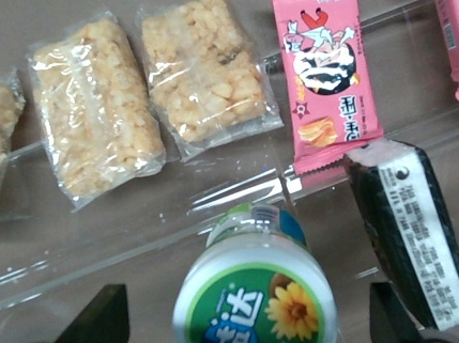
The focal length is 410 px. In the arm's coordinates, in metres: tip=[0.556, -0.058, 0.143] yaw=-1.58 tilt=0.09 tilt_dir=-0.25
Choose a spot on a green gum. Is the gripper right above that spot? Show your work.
Green gum: at (255, 325)
Going straight down, the gripper lands at: (252, 287)
Gap right in the picture ≈ 0.002 m
Gap up in the picture ≈ -0.004 m
Picture right, in the arm's axes = (cos(yaw), sin(yaw)) = (cos(-1.58), sin(-1.58)) = (-0.009, -1.000)
Picture up, in the arm's axes = (-sin(yaw), cos(yaw)) = (1.000, -0.009)
Move = gap right × picture right + gap up × picture up = 0.002 × (-0.009, -1.000) + (-0.004) × (1.000, -0.009) = (-0.004, -0.002) m
Goal = tip + move = (0.556, -0.058) + (-0.004, -0.002) = (0.552, -0.060) m
Length of the move = √((-0.004)² + (-0.002)²) = 0.004 m
Lined up (within 0.02 m)? 0.004 < 0.02, so yes
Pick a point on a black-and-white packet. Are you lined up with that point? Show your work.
Black-and-white packet: at (410, 233)
Going straight down, the gripper lands at: (252, 287)
Gap right in the picture ≈ 0.063 m
Gap up in the picture ≈ 0.017 m
Picture right, in the arm's axes = (cos(yaw), sin(yaw)) = (cos(-1.58), sin(-1.58)) = (-0.009, -1.000)
Picture up, in the arm's axes = (-sin(yaw), cos(yaw)) = (1.000, -0.009)
Move = gap right × picture right + gap up × picture up = 0.063 × (-0.009, -1.000) + 0.017 × (1.000, -0.009) = (0.016, -0.063) m
Goal = tip + move = (0.556, -0.058) + (0.016, -0.063) = (0.572, -0.121) m
Length of the move = √(0.016² + (-0.063)²) = 0.065 m
Lined up (within 0.02 m)? 0.065 ≥ 0.02, so no
